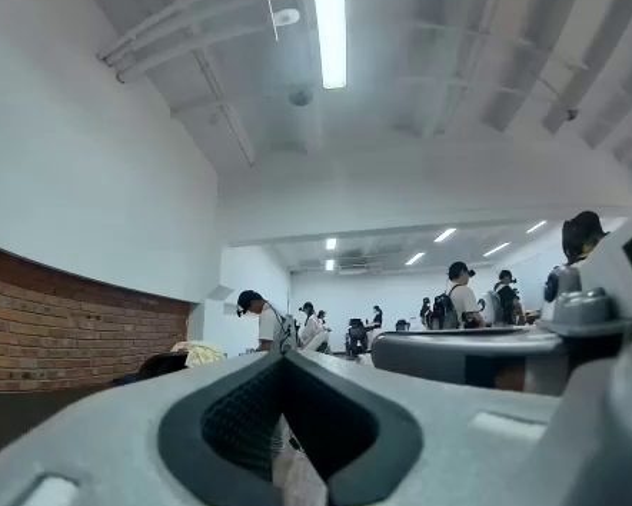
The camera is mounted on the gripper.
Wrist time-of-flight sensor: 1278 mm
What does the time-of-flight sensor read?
1278 mm

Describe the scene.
A wide-angle view looks across a large white room with several people, some wearing caps and backpacks. Pale and dark gripper parts fill the foreground, with a brick section along the lower left wall. Bright lights hang from the ceiling, which has exposed pipes.

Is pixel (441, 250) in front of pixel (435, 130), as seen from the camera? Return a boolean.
false

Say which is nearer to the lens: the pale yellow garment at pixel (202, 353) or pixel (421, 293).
the pale yellow garment at pixel (202, 353)

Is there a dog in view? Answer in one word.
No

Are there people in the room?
Yes, several people.

